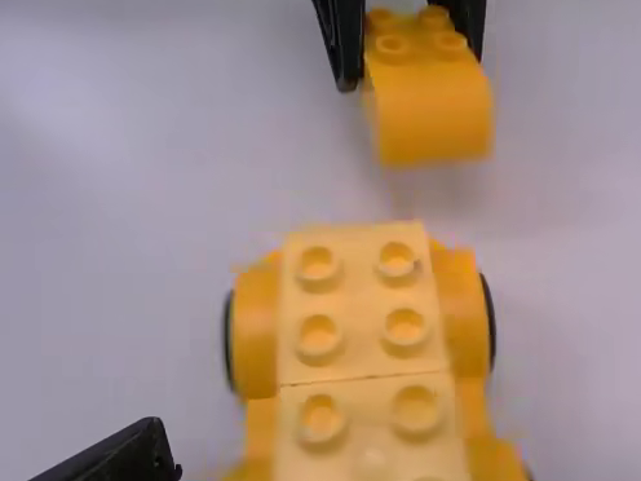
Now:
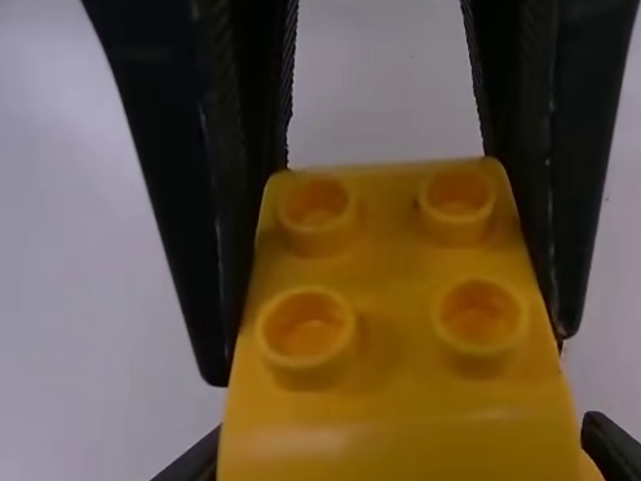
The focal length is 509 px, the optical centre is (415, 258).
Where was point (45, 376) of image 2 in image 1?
[84, 341]
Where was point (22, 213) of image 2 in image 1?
[45, 208]
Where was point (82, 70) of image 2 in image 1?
[84, 81]
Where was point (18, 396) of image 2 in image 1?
[63, 356]
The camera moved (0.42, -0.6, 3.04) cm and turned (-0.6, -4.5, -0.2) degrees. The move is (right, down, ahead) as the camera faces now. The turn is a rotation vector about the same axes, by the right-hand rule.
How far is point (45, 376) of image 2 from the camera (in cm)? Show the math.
Match in image 1: (84, 341)
Lens distortion: small
Corrected for the turn = (84, 341) rotated by (0.6, 4.5, 0.2) degrees = (138, 331)
Shift in x = 138 - 45 = 93 px
Pixels from centre = 138 - 415 = -277 px
Depth = (focal length · move right - pixels from centre · move ahead) / shift = (509 · 0.42 - (-277) · 3.04) / 93 = (213.78 - (-842.08)) / 93 = 1055.86 / 93 = 11.4 cm
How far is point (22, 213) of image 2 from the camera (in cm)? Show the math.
Match in image 1: (45, 208)
Lens distortion: small
Corrected for the turn = (45, 208) rotated by (0.6, 4.5, 0.2) degrees = (103, 204)
Shift in x = 103 - 22 = 81 px
Pixels from centre = 103 - 415 = -312 px
Depth = (focal length · move right - pixels from centre · move ahead) / shift = (509 · 0.42 - (-312) · 3.04) / 81 = (213.78 - (-948.48)) / 81 = 1162.26 / 81 = 14.3 cm
